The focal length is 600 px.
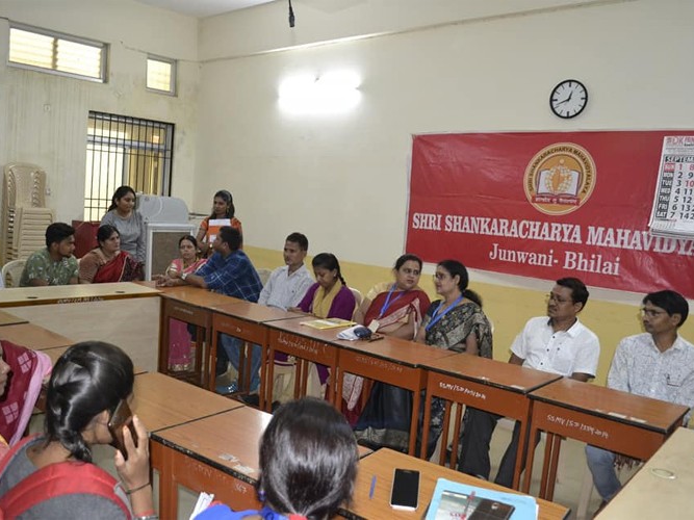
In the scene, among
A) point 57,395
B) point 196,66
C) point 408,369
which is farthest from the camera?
point 196,66

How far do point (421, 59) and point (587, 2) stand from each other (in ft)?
4.94

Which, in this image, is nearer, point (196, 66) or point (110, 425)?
point (110, 425)

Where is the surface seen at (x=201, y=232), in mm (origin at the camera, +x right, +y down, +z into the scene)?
(-1398, -265, 5742)

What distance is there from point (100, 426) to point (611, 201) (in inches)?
157

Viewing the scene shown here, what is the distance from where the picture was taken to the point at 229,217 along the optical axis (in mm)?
5812

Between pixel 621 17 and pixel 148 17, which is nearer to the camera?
pixel 621 17

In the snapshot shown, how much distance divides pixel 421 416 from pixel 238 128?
4909 mm

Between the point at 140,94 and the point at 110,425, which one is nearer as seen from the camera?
the point at 110,425

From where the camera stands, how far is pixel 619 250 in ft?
14.2

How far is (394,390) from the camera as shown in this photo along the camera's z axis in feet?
11.5

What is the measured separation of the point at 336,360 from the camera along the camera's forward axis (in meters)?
3.30

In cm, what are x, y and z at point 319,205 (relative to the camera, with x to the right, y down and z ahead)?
(-29, -58, 639)

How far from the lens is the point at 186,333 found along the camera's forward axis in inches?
182

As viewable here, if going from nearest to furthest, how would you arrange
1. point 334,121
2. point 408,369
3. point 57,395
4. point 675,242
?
point 57,395 < point 408,369 < point 675,242 < point 334,121

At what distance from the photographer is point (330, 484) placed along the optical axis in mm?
1010

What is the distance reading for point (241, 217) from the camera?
723 cm

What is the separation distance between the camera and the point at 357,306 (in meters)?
4.18

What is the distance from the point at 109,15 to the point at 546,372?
625 centimetres

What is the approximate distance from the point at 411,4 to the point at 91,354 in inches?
196

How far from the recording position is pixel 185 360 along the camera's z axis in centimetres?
465

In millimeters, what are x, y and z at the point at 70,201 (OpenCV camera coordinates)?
(-3103, -659, 6692)

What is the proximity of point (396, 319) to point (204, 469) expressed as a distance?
2.05m
